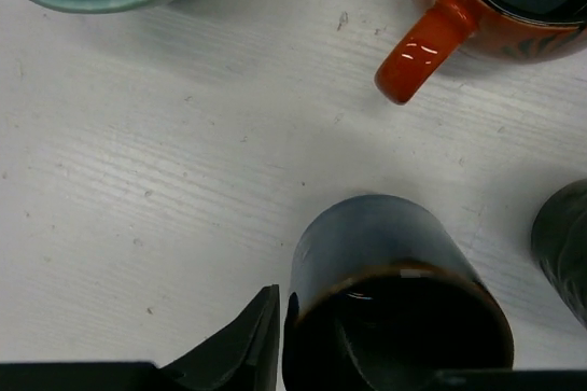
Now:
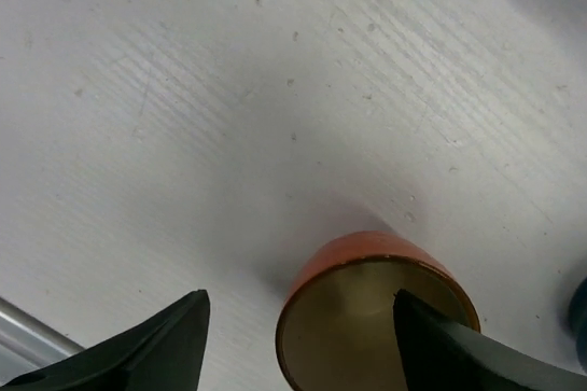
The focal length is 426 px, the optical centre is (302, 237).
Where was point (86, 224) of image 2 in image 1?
out of view
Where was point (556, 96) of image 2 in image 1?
[184, 114]
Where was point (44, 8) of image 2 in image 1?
out of view
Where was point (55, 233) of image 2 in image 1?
out of view
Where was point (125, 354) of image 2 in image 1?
on the gripper
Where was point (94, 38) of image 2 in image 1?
out of view
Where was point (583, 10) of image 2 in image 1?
[163, 50]
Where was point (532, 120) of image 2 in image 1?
[178, 138]
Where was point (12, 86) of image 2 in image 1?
out of view
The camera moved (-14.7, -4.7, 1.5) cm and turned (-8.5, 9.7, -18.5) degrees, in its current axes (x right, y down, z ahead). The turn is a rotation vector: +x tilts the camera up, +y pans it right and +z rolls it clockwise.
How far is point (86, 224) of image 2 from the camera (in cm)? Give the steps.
Match in image 1: out of view, so can't triangulate
Depth ≈ 17.5 cm
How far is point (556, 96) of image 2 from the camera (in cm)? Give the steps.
Match in image 1: (184, 114)
Lens distortion: small
Corrected for the turn = (184, 114) rotated by (8.5, -9.7, 18.5) degrees = (155, -15)
Shift in x = 155 − 556 = -401 px
Pixels from centre = 155 − 302 = -147 px
Depth = (focal length × move right − pixels from centre × move ahead) ÷ shift = (426 × (-14.7) − (-147) × 1.5) ÷ (-401) = (-6262.2 − (-220.5)) ÷ (-401) = -6041.7 ÷ (-401) = 15.1 cm
